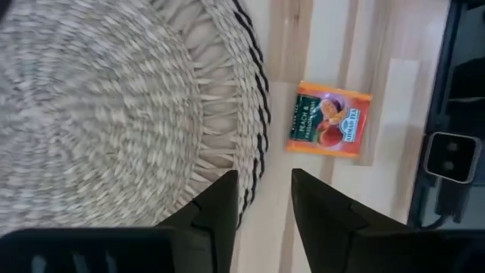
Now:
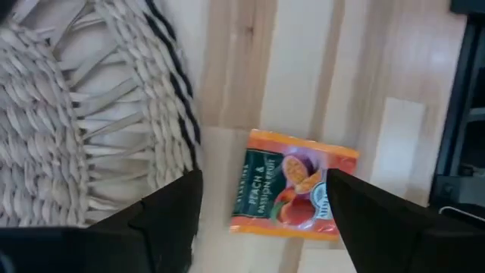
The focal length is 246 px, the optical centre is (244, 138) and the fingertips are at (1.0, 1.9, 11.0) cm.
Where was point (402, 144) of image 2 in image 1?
[402, 93]
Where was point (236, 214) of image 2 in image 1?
[291, 139]
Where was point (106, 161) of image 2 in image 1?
[213, 104]
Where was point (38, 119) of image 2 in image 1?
[177, 79]
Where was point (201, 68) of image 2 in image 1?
[267, 43]
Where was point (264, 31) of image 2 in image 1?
[305, 16]
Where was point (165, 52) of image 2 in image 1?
[247, 34]
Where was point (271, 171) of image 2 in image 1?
[313, 109]
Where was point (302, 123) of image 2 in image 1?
[332, 75]
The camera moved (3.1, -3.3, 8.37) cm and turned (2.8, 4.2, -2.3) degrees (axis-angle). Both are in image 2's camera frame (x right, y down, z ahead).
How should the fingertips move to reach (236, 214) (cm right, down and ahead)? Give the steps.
Same point in image 1: (291, 139)
Lens distortion: small
Without the rotation = (291, 139) rotated by (-2.8, -4.2, 2.3) degrees = (272, 152)
Parallax in y = 152 - 214 = -62 px
Pixels from centre = 152 - 138 = 14 px
Depth = (focal length * move down - pixels from centre * move ahead) / parallax = (246 * (-3.3) - 14 * 8.37) / (-62) = (-811.8 - 117.18) / (-62) = -928.98 / (-62) = 15.0 cm
Right of the camera = (x - centre x) * depth / focal length = (236 - 244) * 15.0 / 246 = -0.5 cm
Down from the camera = (y - centre y) * depth / focal length = (214 - 138) * 15.0 / 246 = 4.6 cm
Offset = (right, down, depth) - fingertips = (-0.5, 4.6, 15.0) - (1.0, 1.9, 11.0) = (-1.5, 2.7, 4.0) cm
Is that point where the fingertips would close? no
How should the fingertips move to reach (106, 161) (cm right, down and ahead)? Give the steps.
Same point in image 1: (213, 104)
Lens distortion: small
Without the rotation = (213, 104) rotated by (-2.8, -4.2, 2.3) degrees = (196, 114)
Parallax in x = 196 - 106 = 90 px
Pixels from centre = 196 - 244 = -48 px
Depth = (focal length * move right - pixels from centre * move ahead) / parallax = (246 * 3.1 - (-48) * 8.37) / 90 = (762.6 - (-401.76)) / 90 = 1164.36 / 90 = 12.9 cm
Right of the camera = (x - centre x) * depth / focal length = (106 - 244) * 12.9 / 246 = -7.2 cm
Down from the camera = (y - centre y) * depth / focal length = (161 - 138) * 12.9 / 246 = 1.2 cm
Offset = (right, down, depth) - fingertips = (-7.2, 1.2, 12.9) - (1.0, 1.9, 11.0) = (-8.2, -0.7, 1.9) cm
Is that point where the fingertips would close? no
